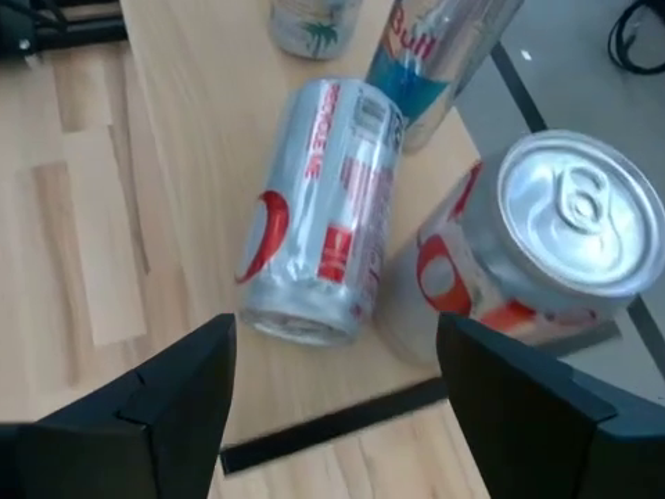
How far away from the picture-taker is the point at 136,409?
6.0 centimetres

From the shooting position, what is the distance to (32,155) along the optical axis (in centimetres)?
38.9

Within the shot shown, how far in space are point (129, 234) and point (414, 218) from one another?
9.92 inches

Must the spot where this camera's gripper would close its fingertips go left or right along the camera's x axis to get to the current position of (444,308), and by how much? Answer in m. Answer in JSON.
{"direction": "right", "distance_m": 0.040}

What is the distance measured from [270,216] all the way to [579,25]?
211.2 cm

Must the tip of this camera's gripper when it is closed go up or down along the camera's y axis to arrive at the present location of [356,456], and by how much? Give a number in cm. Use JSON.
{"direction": "down", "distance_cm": 14.4}

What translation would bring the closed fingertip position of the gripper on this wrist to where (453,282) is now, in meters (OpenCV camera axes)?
(0.040, -0.008, 0.051)

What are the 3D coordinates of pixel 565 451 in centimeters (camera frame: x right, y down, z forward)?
(3.3, 2.8, 6.5)

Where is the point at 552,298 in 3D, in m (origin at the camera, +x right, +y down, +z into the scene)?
(0.064, 0.015, 0.137)

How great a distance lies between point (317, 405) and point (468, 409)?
0.141 meters

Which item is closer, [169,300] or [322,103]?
[322,103]

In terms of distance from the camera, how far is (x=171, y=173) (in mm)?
252

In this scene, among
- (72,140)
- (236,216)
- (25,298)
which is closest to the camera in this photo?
(236,216)

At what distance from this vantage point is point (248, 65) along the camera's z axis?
289mm

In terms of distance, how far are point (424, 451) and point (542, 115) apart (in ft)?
5.080

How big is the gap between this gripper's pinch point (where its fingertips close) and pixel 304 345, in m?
0.126

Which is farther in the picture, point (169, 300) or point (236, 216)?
point (169, 300)

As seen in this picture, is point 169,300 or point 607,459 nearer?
point 607,459

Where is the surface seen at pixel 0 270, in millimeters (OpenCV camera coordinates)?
(-274, 18, 349)

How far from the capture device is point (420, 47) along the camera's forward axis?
0.211 meters

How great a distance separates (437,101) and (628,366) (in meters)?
1.422

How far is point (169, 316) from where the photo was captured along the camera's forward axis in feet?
1.194

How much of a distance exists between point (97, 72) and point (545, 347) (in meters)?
0.456

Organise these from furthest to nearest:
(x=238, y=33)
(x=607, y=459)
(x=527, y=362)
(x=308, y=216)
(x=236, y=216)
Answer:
(x=238, y=33), (x=236, y=216), (x=308, y=216), (x=527, y=362), (x=607, y=459)

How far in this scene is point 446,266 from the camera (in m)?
0.162

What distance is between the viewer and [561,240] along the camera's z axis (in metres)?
0.137

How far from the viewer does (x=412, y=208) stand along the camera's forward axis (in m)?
0.273
